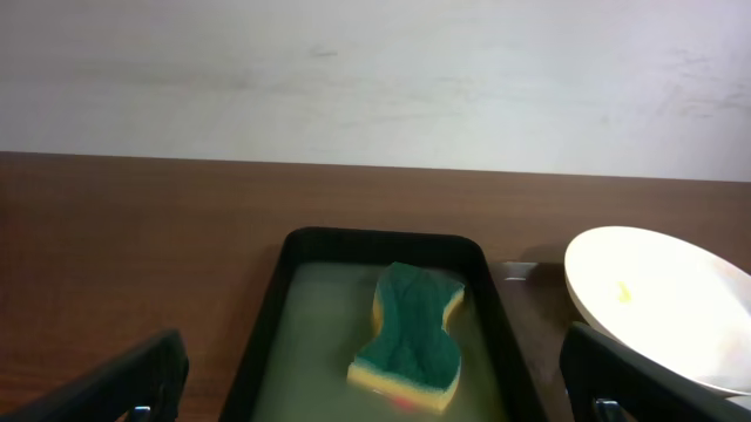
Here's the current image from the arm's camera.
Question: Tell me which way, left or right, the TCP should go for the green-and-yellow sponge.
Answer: Right.

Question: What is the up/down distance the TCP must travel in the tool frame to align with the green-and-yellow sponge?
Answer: 5.4 inches down.

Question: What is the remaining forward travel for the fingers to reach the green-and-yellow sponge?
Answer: 4.6 inches.

